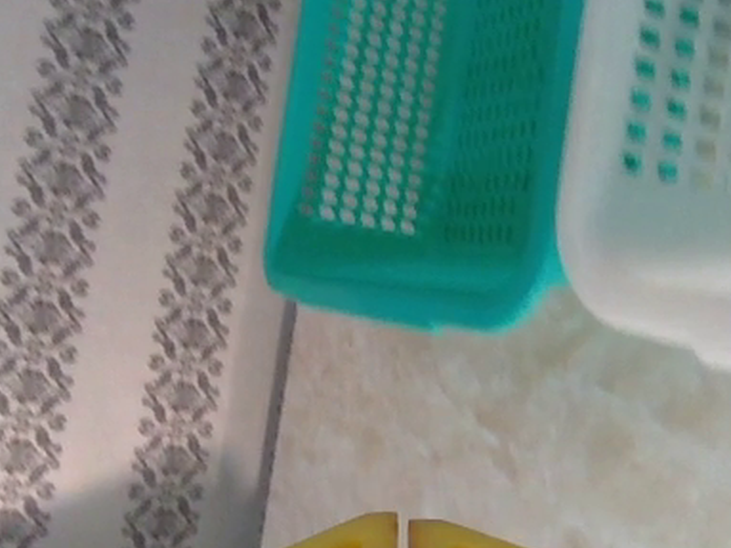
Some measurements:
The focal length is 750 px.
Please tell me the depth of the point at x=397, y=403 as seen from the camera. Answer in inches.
20.2 in.
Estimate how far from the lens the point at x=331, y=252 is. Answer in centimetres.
47.2 cm.
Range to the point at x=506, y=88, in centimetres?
44.6 cm.
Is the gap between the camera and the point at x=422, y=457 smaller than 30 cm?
Nope.
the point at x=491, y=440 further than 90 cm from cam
Nope.
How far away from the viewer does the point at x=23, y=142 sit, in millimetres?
637 mm.
